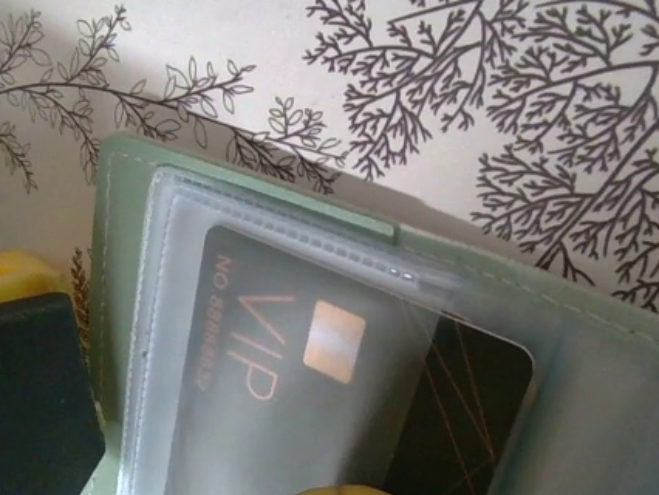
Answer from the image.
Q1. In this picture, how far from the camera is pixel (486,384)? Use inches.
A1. around 3.4 inches

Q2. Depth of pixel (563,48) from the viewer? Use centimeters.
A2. around 7.8 centimeters

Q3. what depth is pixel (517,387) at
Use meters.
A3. around 0.084 meters

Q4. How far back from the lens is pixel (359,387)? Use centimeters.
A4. around 9.7 centimeters

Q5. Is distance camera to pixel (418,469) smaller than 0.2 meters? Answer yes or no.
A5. yes

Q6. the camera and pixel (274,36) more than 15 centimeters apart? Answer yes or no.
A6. no

